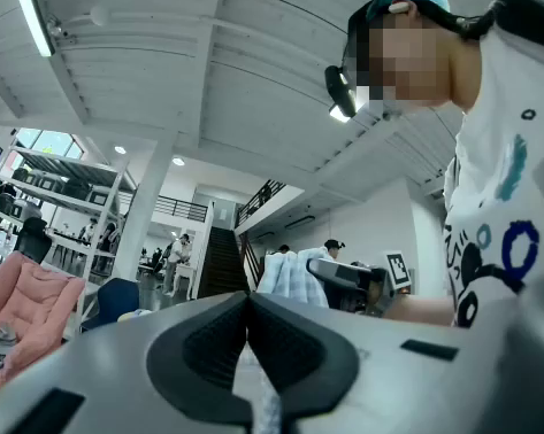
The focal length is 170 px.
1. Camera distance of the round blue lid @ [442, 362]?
Can't see any round blue lid
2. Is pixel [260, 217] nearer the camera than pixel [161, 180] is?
No
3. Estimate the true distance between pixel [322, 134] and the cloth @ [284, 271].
Approximately 7.7 feet
